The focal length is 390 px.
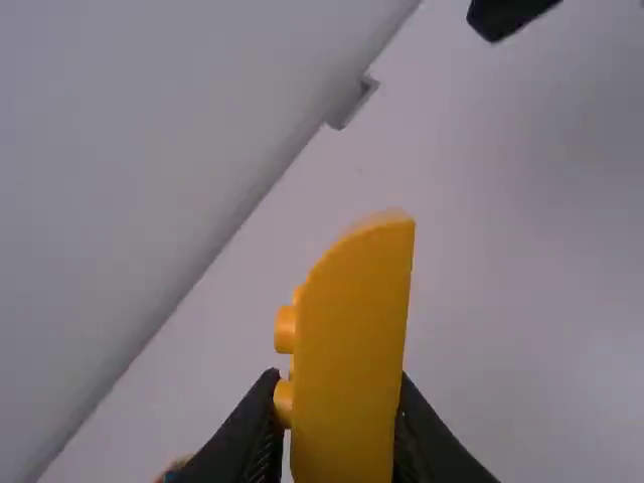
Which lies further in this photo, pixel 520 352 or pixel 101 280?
pixel 101 280

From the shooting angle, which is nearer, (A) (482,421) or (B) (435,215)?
(A) (482,421)

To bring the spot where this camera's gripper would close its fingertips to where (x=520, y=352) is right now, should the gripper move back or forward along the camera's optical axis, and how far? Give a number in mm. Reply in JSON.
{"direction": "forward", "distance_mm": 159}

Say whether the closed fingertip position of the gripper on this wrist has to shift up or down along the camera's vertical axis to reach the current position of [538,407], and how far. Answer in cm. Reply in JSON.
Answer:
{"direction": "down", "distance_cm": 6.5}

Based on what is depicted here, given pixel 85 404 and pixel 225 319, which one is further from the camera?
pixel 85 404

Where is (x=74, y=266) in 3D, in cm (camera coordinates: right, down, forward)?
(-25.8, 2.1, 39.3)

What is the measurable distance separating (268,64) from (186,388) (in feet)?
1.118

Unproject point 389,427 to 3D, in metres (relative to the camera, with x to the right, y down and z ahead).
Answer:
(0.010, 0.031, 0.067)

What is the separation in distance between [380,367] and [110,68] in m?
0.356

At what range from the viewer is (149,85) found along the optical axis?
0.342 m

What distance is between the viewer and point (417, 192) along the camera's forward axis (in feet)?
1.110

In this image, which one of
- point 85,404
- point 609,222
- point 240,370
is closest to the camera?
point 609,222

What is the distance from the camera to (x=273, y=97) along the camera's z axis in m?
0.411

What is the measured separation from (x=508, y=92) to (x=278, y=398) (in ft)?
1.100

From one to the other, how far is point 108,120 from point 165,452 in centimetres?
32.3

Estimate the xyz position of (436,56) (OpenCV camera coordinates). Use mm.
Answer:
(103, -184, 380)

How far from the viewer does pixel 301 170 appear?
1.404 feet

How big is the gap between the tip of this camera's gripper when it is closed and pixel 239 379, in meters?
0.305

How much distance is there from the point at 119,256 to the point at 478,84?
15.45 inches

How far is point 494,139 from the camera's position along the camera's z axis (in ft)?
1.036

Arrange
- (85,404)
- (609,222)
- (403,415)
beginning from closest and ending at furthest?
(403,415), (609,222), (85,404)

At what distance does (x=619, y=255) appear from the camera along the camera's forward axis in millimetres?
243

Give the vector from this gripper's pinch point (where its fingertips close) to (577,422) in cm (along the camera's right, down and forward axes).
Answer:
(14.3, 6.8, 13.1)

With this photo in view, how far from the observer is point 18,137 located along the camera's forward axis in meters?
0.312

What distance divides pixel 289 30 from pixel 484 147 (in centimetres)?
22.0

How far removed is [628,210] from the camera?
0.249m

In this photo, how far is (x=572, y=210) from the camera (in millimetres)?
266
